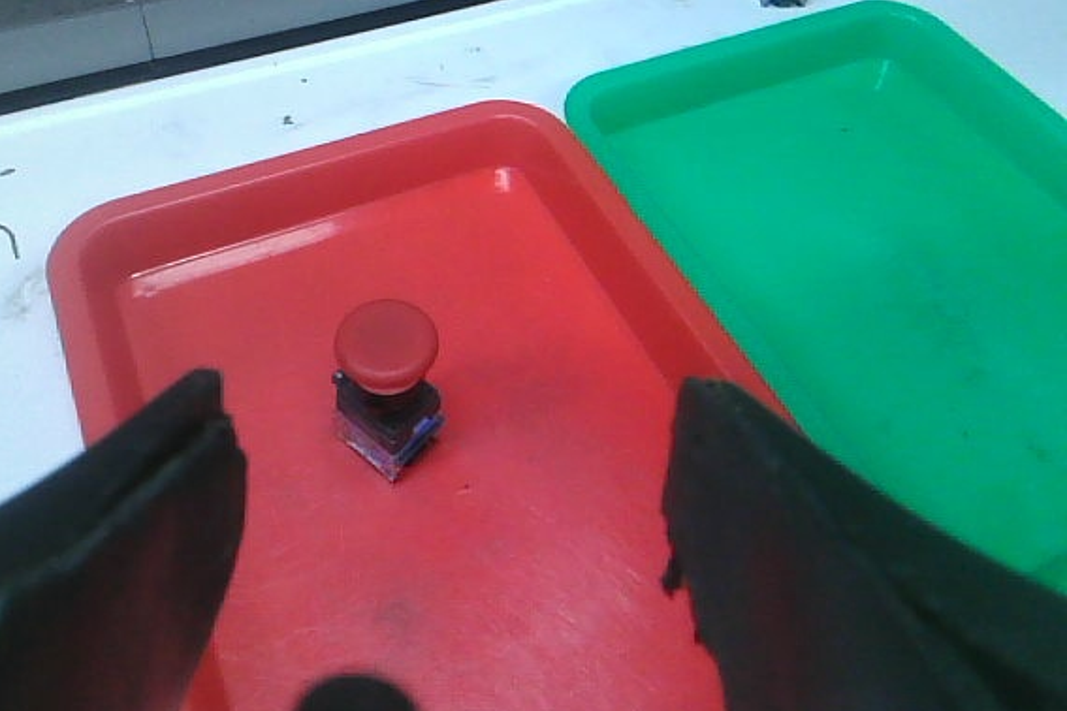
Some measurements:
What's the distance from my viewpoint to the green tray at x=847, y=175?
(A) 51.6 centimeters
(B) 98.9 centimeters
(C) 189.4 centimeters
A
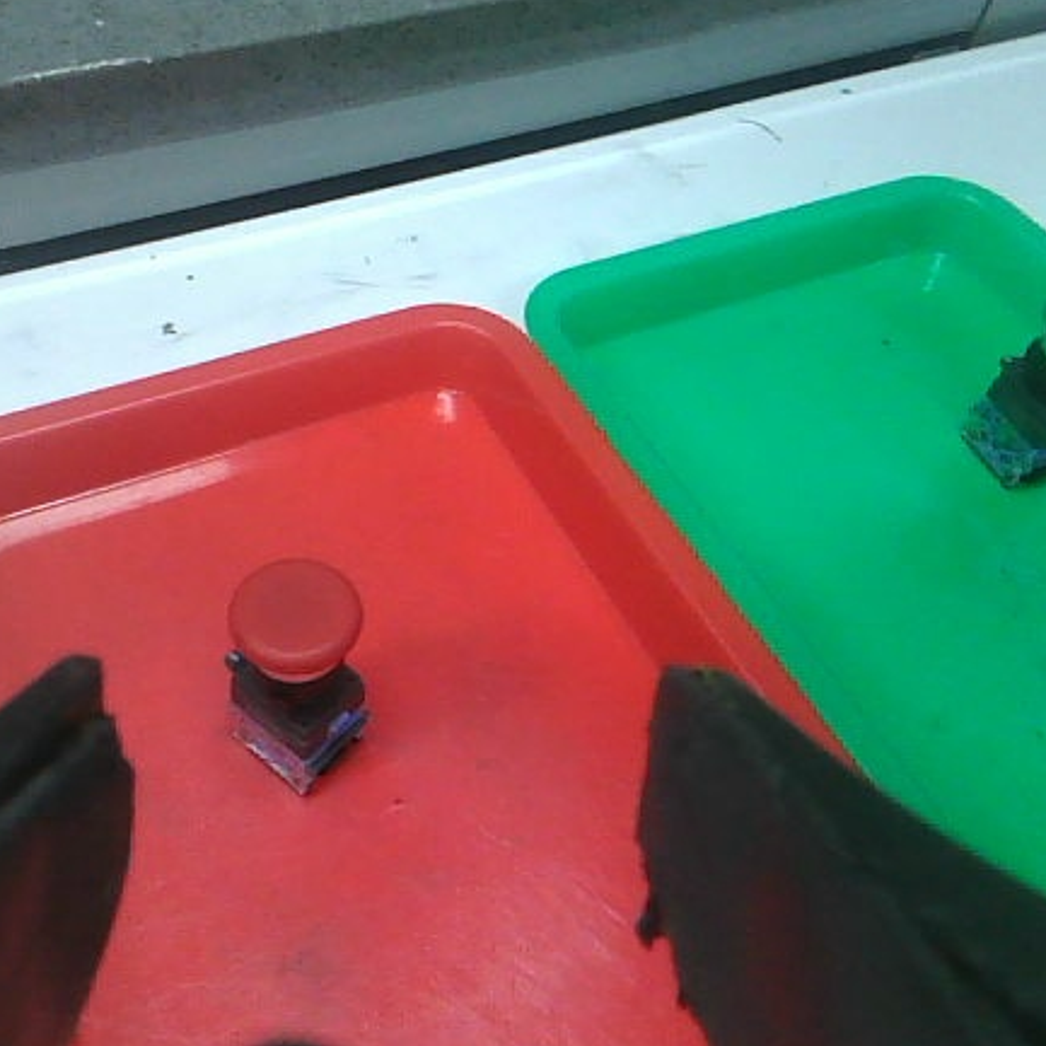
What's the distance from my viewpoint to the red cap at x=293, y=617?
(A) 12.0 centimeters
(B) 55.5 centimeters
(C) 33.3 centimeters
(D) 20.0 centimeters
C
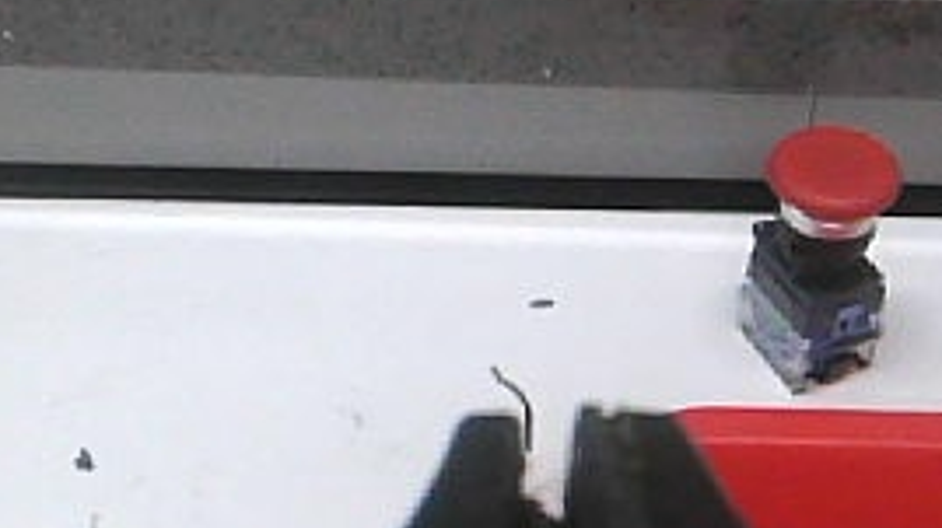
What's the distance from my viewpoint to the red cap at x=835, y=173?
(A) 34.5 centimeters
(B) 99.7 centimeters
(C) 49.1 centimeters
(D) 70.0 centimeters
C
